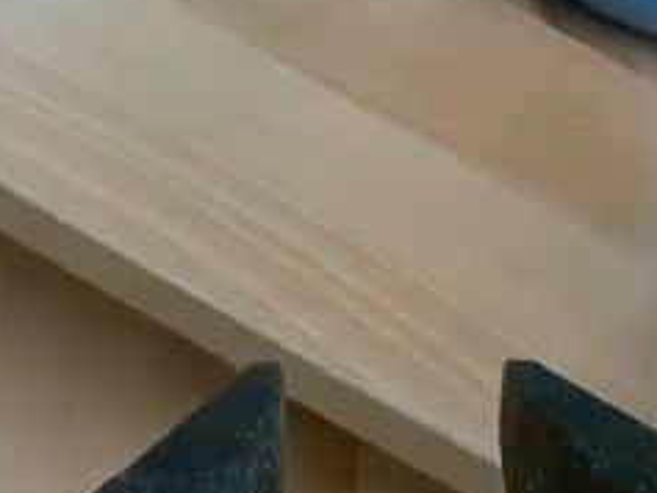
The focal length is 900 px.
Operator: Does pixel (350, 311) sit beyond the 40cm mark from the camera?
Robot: no
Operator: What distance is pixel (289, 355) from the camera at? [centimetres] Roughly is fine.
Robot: 16cm
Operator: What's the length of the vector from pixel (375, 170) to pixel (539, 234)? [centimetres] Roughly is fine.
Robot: 4cm
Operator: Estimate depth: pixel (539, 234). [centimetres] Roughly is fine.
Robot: 22cm
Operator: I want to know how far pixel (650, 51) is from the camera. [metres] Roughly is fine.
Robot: 0.45m
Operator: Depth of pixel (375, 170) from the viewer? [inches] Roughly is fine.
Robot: 8in
